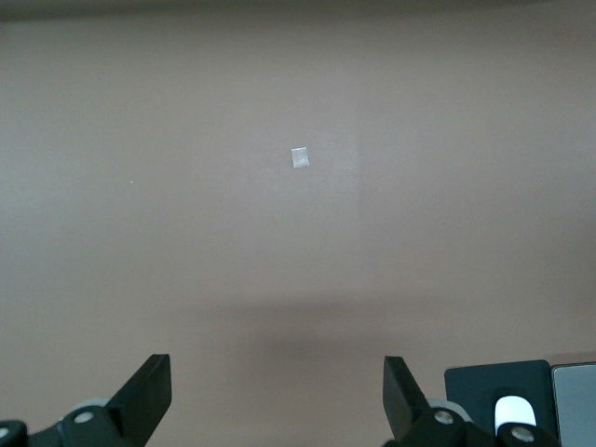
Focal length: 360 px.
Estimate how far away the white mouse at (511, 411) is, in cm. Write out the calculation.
Real span ≈ 5.6 cm
Edge pixels: (494, 415), (532, 408)
Apparent span = √((532 − 494)² + (415 − 408)²) = 39 px
Distance = focal length × real span ÷ apparent span = 360 × 5.6 ÷ 39 = 51.7 cm
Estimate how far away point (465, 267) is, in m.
0.563
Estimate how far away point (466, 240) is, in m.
0.562
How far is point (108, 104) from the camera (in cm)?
59.1
